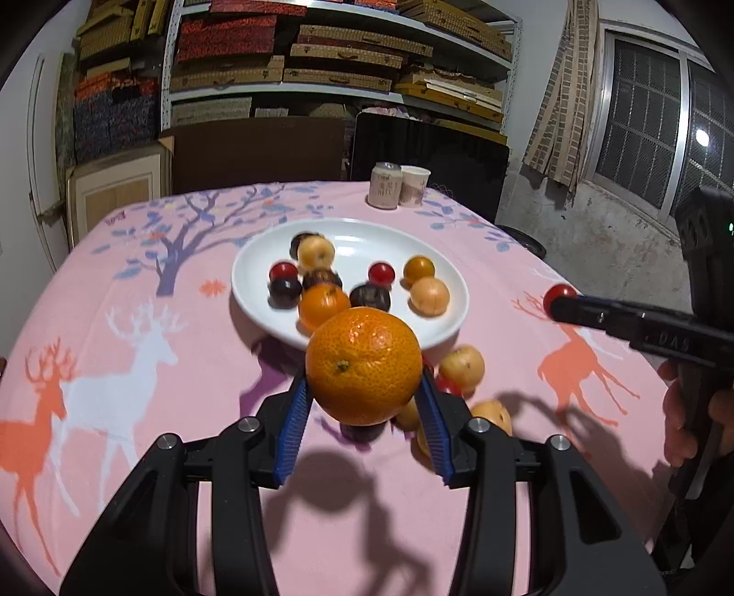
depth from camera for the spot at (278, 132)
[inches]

42.8 inches

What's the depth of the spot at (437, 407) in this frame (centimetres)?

8.5 centimetres

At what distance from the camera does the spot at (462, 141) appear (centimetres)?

129.3 centimetres

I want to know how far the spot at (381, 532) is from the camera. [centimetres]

13.2 centimetres

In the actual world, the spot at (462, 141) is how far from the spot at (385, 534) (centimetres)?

163.5 centimetres

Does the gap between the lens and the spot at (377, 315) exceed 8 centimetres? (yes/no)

yes

